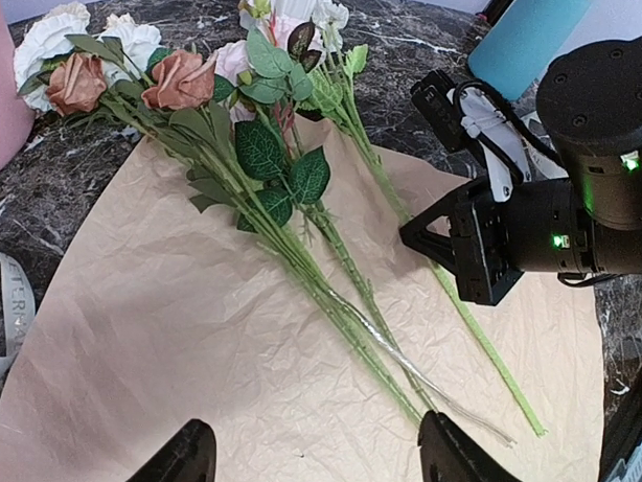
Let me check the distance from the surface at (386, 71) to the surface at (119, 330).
38.6cm.
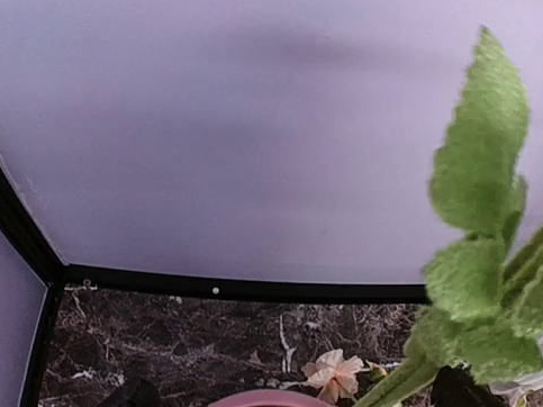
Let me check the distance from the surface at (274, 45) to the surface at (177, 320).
33.4cm.
